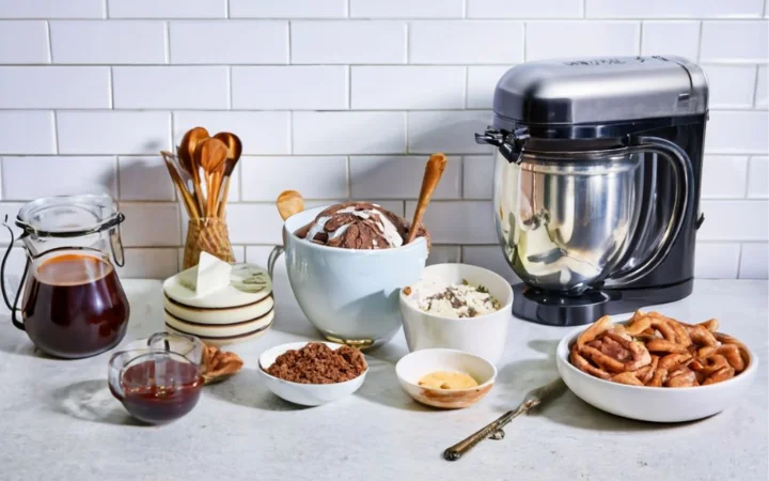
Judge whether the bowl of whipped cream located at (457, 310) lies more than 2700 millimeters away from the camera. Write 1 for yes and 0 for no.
0
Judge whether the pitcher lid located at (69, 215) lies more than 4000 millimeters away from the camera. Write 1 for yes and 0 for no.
0
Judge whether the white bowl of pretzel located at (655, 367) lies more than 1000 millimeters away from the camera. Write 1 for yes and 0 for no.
1
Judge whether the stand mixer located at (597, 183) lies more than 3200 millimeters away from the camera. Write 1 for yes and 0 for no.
0
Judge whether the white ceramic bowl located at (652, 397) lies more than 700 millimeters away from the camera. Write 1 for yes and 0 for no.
1
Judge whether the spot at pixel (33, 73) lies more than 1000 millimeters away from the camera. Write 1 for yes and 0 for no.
1
